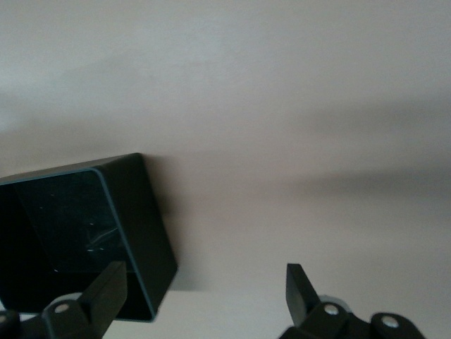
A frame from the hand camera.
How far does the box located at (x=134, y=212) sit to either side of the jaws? left: 114 millimetres
